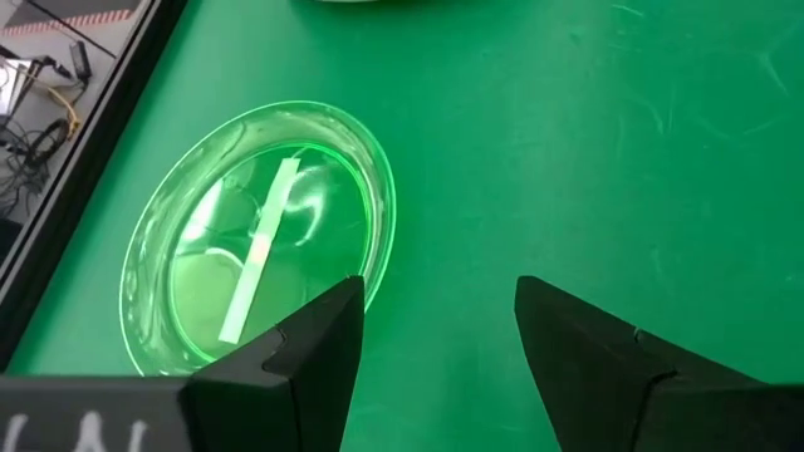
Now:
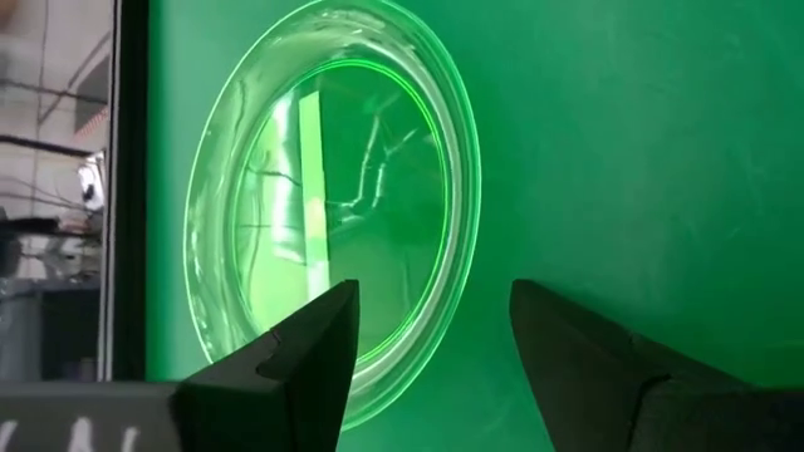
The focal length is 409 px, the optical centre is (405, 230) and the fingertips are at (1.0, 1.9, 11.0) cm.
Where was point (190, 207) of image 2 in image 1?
[156, 198]
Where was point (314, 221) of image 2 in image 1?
[258, 248]
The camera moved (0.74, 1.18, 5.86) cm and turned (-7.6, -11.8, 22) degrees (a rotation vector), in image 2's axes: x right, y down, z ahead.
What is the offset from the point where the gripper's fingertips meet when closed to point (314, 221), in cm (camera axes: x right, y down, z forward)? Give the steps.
Same point in image 1: (258, 248)
Lens distortion: small
Corrected for the turn = (258, 248) rotated by (7.6, 11.8, -22) degrees = (353, 231)
Disparity in x = 353 − 314 = 39 px
Pixels from centre = 353 − 405 = -52 px
Depth = (focal length × move right − pixels from centre × move ahead) ÷ disparity = (409 × 0.74 − (-52) × 5.86) ÷ 39 = (302.66 − (-304.72)) ÷ 39 = 607.38 ÷ 39 = 15.6 cm
Right of the camera = (x − centre x) × depth ÷ focal length = (314 − 405) × 15.6 ÷ 409 = -3.5 cm
Down from the camera = (y − centre y) × depth ÷ focal length = (221 − 230) × 15.6 ÷ 409 = -0.3 cm
Offset = (right, down, depth) − fingertips = (-3.5, -0.3, 15.6) − (1.0, 1.9, 11.0) = (-4.5, -2.2, 4.6) cm
Is that point where the fingertips would close? no
